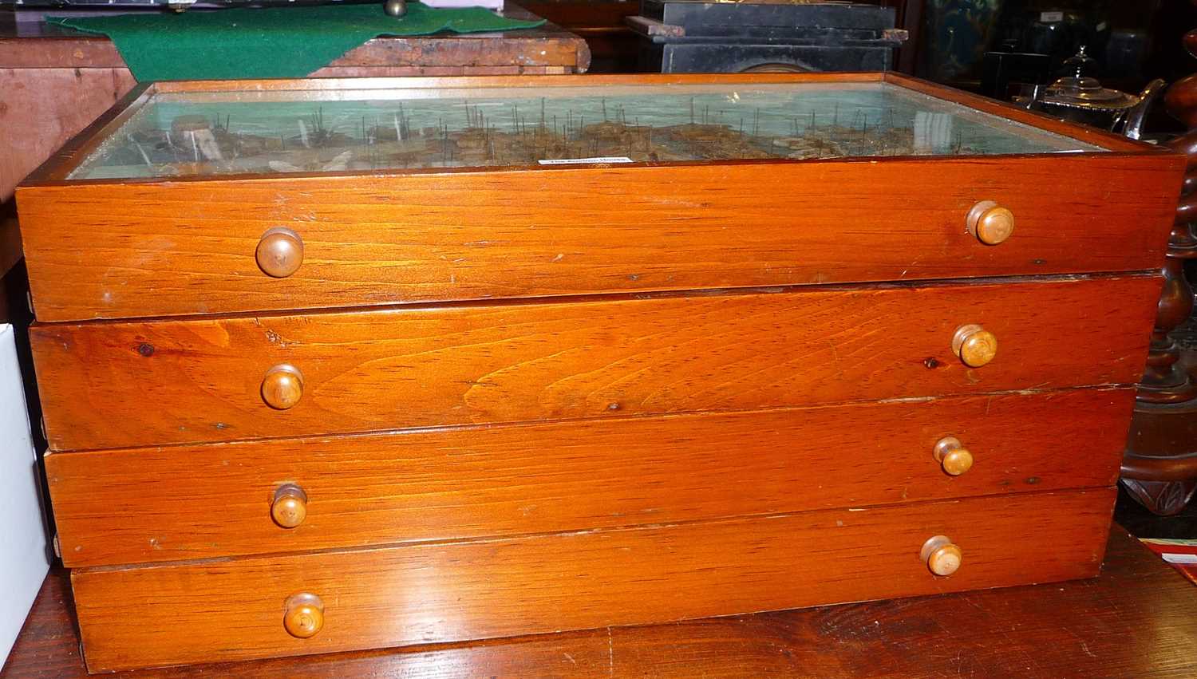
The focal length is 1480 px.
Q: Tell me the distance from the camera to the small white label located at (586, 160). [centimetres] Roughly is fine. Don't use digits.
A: seventy-two centimetres
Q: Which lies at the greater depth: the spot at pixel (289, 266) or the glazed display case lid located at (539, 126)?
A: the glazed display case lid located at (539, 126)
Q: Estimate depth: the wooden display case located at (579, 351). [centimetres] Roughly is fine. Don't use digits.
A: seventy-two centimetres
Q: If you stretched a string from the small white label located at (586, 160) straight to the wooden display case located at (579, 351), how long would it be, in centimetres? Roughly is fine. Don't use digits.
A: nine centimetres
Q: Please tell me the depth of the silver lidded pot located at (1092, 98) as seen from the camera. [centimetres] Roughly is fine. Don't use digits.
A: one hundred seventy-two centimetres
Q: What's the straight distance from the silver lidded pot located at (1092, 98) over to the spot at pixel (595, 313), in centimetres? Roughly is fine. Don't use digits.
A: one hundred twenty centimetres
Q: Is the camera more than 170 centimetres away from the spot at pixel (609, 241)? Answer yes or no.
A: no
